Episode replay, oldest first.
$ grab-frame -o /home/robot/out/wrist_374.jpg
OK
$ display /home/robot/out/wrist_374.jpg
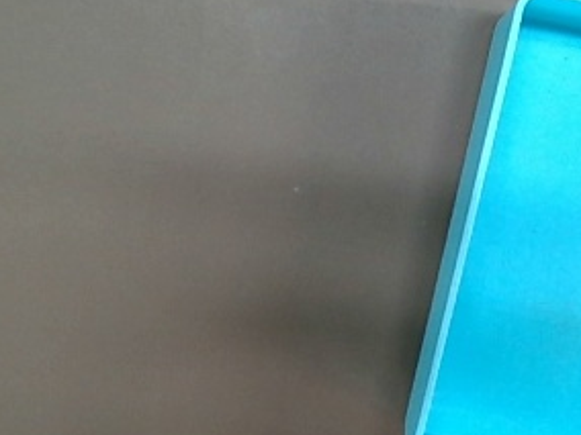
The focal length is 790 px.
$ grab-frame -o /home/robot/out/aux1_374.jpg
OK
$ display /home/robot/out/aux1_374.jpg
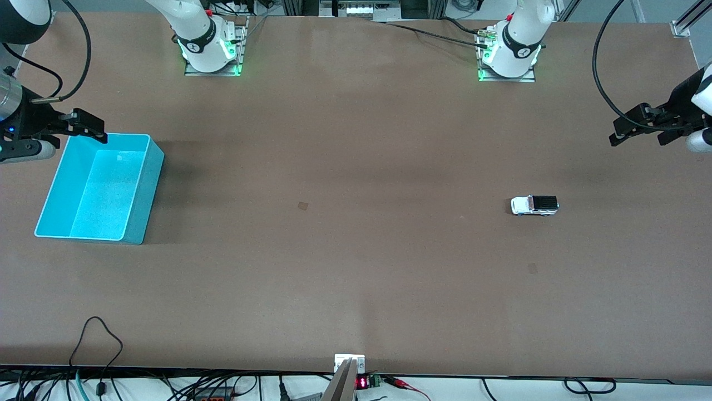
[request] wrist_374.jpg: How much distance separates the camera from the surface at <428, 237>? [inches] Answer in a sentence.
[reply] From the lens, the surface at <428, 237> is about 21 in away.
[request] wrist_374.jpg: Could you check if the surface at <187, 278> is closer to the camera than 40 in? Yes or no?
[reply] yes
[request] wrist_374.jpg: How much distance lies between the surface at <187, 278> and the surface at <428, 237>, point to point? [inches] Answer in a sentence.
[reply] The distance of the surface at <187, 278> from the surface at <428, 237> is about 7 in.
